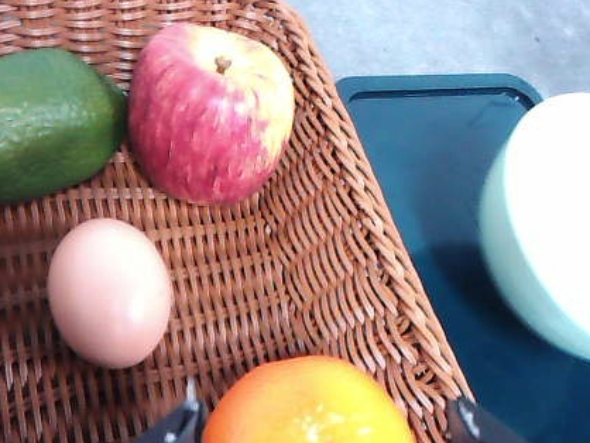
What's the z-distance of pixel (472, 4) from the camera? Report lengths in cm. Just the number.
49.8
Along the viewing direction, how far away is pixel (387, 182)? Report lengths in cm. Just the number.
37.1
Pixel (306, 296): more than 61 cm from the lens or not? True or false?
false
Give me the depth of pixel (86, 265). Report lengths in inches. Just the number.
9.5
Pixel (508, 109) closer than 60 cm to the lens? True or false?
true
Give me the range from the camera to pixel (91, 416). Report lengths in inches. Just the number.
9.8
